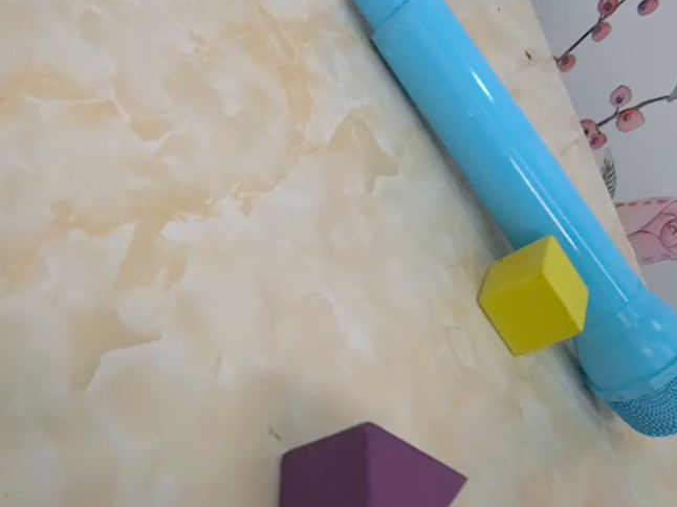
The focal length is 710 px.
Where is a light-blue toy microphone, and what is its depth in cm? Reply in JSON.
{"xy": [639, 351], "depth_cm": 29.9}
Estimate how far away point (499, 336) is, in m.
0.29
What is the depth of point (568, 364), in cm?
32.7
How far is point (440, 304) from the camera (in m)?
0.27
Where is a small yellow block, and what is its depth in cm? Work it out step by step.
Location: (534, 294)
Edge pixels: (491, 323), (578, 275)
Span in pixels = √((578 - 491)² + (323 - 275)²) = 99 px
Real span ≈ 3.8 cm
Distance from the camera = focal length · real span / span in pixels = 710 · 3.8 / 99 = 27.3 cm
